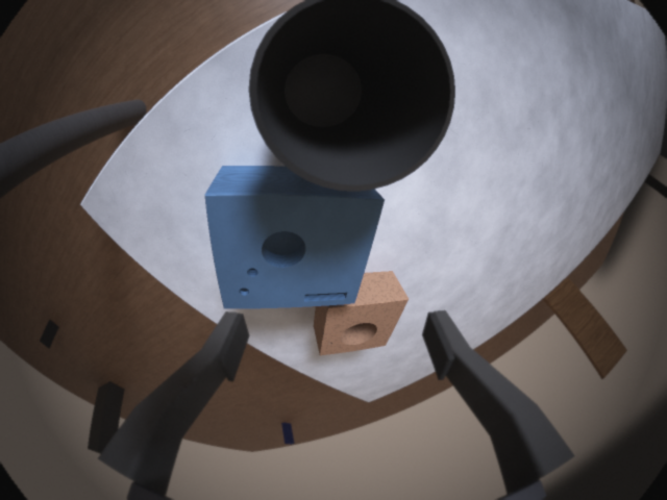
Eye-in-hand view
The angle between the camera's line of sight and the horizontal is 51°.
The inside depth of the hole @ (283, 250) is 0.6 inches.
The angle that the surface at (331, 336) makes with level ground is 1°.
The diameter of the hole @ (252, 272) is 0.3 inches.
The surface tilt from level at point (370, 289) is 90°.
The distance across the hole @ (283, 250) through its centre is 1.2 inches.
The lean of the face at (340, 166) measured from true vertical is 9°.
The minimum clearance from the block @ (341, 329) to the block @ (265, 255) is 0.6 inches.
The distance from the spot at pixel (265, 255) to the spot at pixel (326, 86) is 5.1 inches.
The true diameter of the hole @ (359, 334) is 1.7 inches.
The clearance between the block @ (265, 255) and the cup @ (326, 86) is 0.9 inches.
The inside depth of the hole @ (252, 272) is 0.3 inches.
